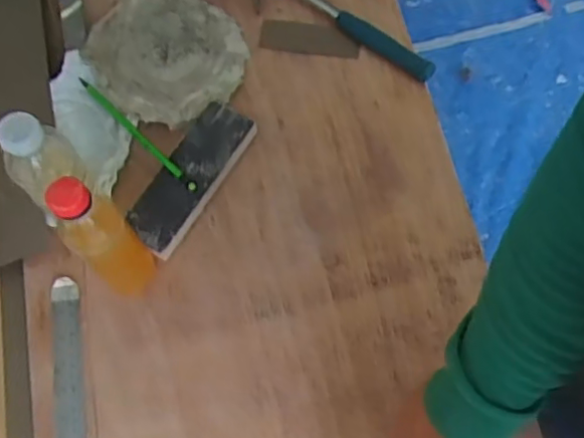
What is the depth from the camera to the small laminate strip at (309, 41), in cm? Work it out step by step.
Edges: (259, 38), (359, 48)
Physical span across the view ~ 12.1 cm
Span in the image = sqrt((359 - 259)**2 + (48 - 38)**2) = 100 px
Focal length ~ 630 px
Distance from the camera = focal length * physical span / span in the image = 630 * 12.1 / 100 = 76.2 cm
